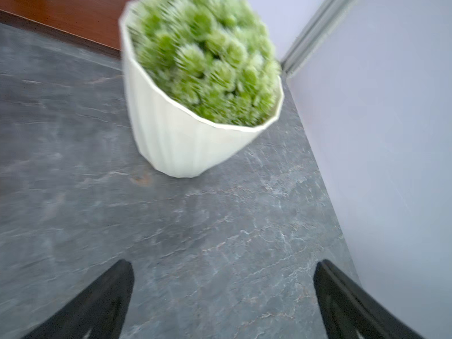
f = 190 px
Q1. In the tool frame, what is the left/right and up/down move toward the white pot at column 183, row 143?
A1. left 3.0 centimeters, then up 3.5 centimeters

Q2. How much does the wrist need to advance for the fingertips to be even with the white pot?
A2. 7.7 centimeters

